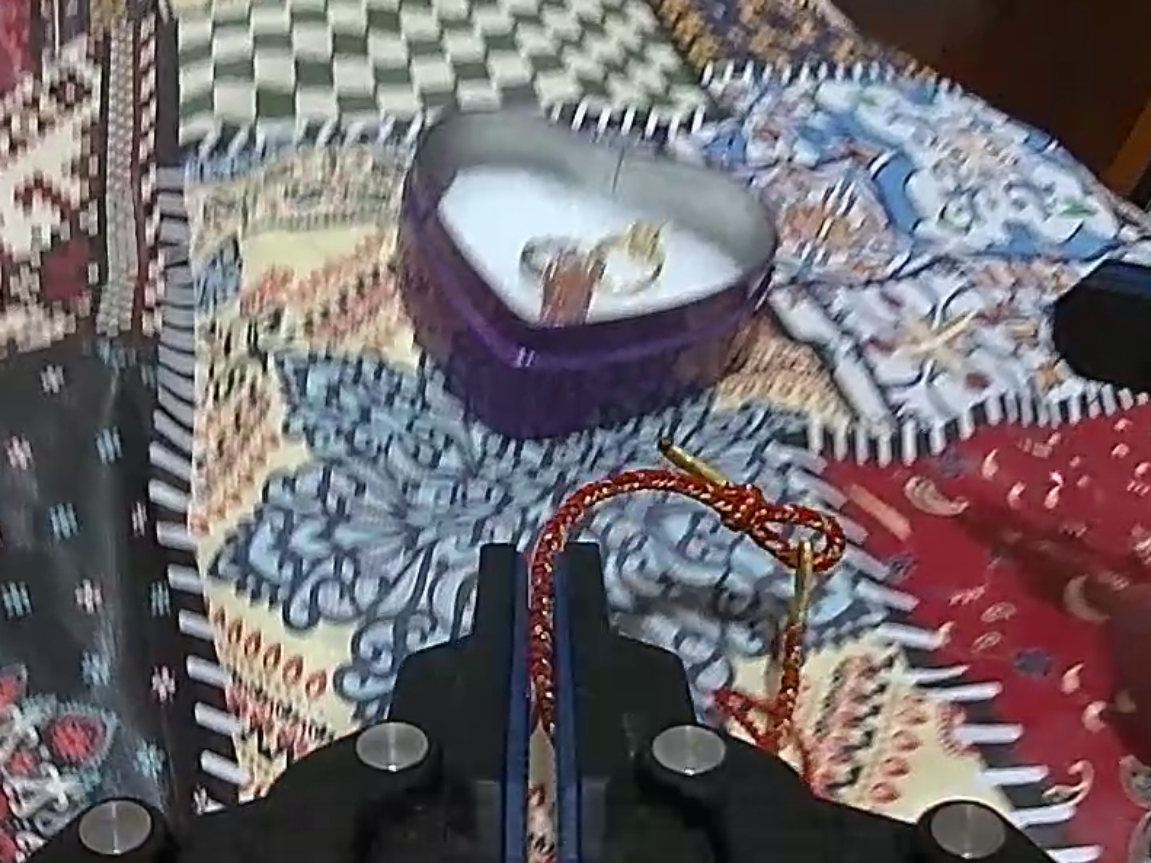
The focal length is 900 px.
**Question:** What's the purple heart-shaped box @ (530, 377)'s width? Round it.
**Answer:** 9cm

**Question:** Estimate the real-world distance between the purple heart-shaped box @ (530, 377) and the patchwork bedspread @ (29, 463). Round it.
**Answer:** 12cm

**Question:** What distance is the patchwork bedspread @ (29, 463) from the camera at? Round it.
**Answer:** 18cm

